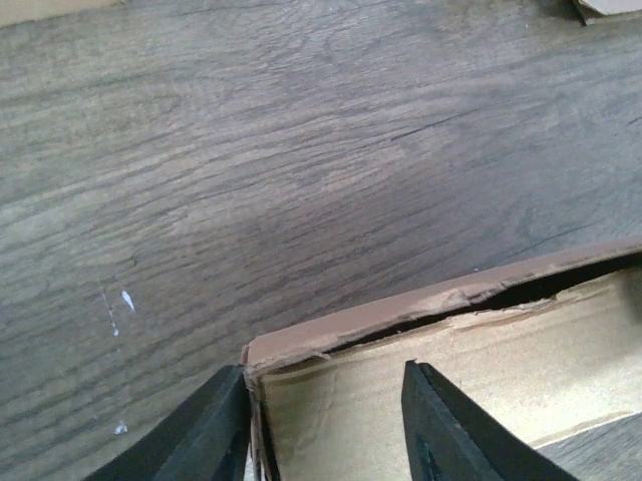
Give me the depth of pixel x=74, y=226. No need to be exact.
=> 219 millimeters.
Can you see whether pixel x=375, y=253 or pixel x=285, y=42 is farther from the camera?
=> Pixel x=285, y=42.
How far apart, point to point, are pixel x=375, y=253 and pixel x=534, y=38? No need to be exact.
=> 233 millimeters.
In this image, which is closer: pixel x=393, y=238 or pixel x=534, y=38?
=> Pixel x=393, y=238.
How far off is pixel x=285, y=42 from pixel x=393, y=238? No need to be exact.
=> 161 millimeters.
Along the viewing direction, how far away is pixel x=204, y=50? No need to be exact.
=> 268 millimeters.
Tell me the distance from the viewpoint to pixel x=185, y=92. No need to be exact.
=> 255 millimeters.
